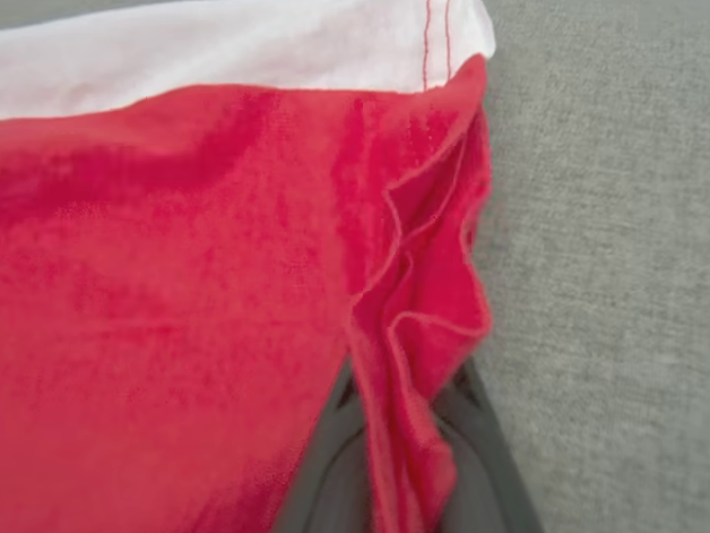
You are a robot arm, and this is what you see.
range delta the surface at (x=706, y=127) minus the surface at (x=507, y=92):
-2.3 cm
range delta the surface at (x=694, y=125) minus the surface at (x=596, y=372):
2.5 cm
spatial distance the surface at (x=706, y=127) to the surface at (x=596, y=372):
6.1 cm
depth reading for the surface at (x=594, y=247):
9.7 cm
